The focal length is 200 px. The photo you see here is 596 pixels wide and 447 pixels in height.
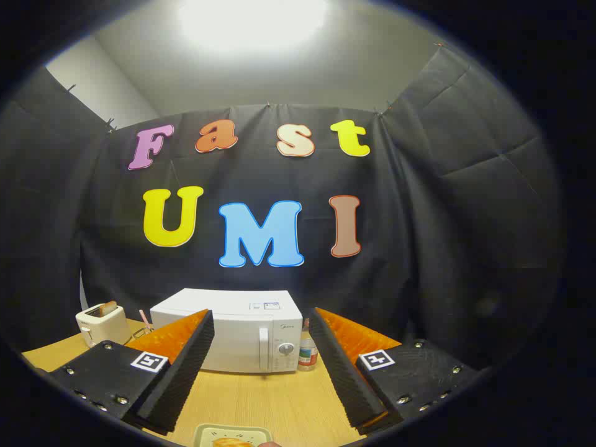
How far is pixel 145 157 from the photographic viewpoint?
2.585 ft

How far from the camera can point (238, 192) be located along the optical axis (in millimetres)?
817

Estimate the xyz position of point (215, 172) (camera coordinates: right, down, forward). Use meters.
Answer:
(-0.360, -0.267, 0.825)

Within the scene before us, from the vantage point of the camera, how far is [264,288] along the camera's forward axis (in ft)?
2.499

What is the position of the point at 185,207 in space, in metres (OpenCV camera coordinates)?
(-0.475, -0.083, 0.774)

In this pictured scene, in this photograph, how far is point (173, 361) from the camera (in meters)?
0.062

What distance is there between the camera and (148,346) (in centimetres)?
6.9

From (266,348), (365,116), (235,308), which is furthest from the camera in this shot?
(365,116)

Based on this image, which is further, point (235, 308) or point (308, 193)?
point (308, 193)

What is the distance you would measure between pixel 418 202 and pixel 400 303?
49.8 cm

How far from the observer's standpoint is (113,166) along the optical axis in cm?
73.0

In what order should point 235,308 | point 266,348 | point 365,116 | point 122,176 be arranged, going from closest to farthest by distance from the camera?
point 266,348 < point 235,308 < point 122,176 < point 365,116

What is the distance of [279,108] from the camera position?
92.8 cm

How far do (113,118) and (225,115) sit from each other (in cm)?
106.1

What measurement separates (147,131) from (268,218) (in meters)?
0.936

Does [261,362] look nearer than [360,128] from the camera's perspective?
Yes

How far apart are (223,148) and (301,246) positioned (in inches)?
24.51

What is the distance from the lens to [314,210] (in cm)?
83.5

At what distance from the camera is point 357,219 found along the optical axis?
0.851m

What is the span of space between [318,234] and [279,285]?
283mm

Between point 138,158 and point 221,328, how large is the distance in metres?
1.038

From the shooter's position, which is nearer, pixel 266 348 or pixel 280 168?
pixel 266 348

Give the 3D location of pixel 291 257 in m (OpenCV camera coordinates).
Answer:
(-0.024, 0.152, 0.792)
